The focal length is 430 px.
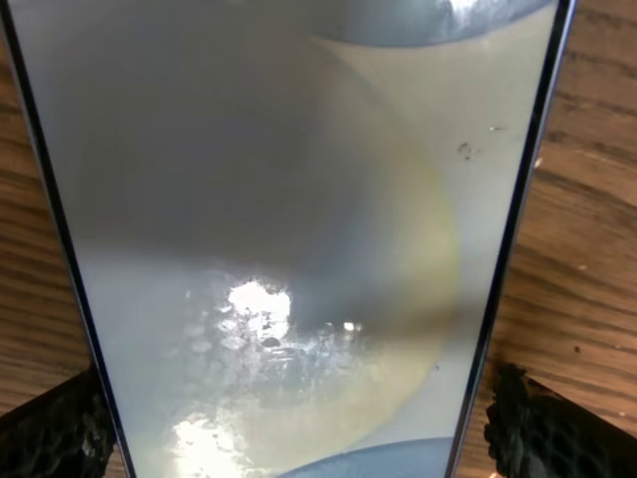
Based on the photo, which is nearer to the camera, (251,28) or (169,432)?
(251,28)

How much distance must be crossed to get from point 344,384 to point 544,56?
0.238 feet

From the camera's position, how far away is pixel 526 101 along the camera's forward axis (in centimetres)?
6.9

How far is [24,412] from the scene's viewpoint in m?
0.07

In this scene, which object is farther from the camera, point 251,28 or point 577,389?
point 577,389

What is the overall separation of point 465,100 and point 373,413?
0.07m

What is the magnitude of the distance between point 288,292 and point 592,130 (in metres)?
0.06

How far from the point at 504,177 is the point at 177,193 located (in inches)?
2.23

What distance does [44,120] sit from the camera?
0.220 feet

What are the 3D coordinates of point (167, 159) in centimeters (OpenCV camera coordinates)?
(-2.5, -1.3, 7.1)

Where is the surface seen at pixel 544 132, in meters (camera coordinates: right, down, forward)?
(0.038, -0.018, 0.073)

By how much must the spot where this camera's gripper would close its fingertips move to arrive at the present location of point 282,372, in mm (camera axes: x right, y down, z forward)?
(-5, -5, -3)

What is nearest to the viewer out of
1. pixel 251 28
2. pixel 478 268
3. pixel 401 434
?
pixel 251 28

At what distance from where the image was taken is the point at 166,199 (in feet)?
0.24

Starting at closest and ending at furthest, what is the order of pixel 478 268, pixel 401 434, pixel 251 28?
1. pixel 251 28
2. pixel 478 268
3. pixel 401 434

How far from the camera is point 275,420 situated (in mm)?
99

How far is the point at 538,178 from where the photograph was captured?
77mm

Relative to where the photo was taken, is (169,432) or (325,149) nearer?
(325,149)

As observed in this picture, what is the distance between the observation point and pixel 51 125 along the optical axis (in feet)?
0.22

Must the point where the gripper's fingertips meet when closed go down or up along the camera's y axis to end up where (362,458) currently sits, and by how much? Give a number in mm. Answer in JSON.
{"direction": "down", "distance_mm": 21}

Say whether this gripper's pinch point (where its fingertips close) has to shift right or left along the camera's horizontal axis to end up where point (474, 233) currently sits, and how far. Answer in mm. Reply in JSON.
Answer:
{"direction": "right", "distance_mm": 32}

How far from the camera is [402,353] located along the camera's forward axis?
0.302 ft

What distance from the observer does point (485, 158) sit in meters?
0.07

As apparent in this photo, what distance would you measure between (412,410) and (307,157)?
6.5cm

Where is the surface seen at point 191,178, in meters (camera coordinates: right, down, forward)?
(-0.021, -0.010, 0.072)

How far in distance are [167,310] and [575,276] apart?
0.267 ft

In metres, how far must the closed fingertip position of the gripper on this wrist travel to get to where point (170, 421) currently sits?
0.03
